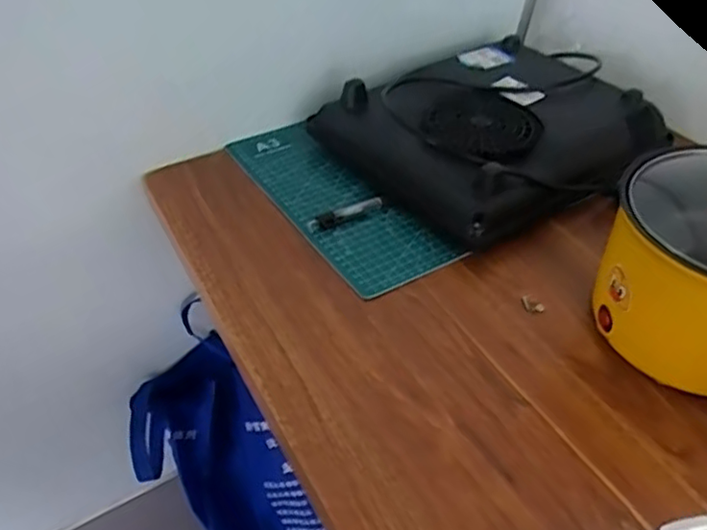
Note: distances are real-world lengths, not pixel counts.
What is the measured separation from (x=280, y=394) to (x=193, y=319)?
1.621 ft

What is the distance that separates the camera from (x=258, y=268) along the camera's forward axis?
58.5cm

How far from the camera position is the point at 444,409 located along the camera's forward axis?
468mm

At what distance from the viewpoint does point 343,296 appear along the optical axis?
55.5 centimetres

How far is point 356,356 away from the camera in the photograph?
503 mm

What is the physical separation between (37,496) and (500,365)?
1.155m

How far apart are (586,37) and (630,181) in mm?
448

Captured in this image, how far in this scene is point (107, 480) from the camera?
52.47 inches

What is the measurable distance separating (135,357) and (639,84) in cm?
95.5

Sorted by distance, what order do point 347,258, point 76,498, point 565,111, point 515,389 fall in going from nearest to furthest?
point 515,389, point 347,258, point 565,111, point 76,498

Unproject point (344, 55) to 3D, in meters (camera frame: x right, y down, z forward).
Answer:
(-0.011, -0.256, 0.762)

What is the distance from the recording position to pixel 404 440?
446 mm

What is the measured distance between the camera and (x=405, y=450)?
1.445 feet

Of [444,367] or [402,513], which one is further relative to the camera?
[444,367]

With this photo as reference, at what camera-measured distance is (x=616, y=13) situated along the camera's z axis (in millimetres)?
810

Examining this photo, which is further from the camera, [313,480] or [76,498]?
[76,498]

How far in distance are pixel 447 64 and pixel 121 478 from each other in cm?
110.6

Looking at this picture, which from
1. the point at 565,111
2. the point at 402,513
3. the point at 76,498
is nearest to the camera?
the point at 402,513

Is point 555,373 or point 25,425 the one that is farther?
point 25,425

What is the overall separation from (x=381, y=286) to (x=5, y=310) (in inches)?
27.73

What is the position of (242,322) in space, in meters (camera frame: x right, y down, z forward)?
(-0.095, 0.049, 0.533)

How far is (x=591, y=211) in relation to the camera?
65.4 cm

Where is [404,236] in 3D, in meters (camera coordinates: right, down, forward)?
(0.051, -0.028, 0.616)
